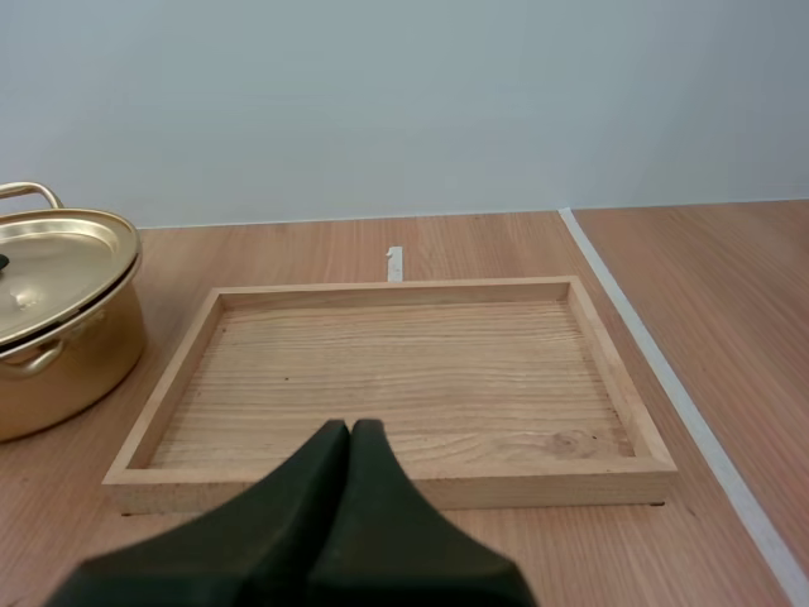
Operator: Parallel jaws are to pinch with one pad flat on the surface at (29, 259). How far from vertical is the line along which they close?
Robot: 11 deg
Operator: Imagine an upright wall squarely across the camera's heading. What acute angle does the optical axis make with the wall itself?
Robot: 54 deg
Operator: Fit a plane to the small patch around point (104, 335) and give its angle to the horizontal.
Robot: 76 deg
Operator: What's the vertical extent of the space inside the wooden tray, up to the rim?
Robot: 0.016 metres
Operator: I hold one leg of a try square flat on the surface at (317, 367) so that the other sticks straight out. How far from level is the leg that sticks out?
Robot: 89 deg
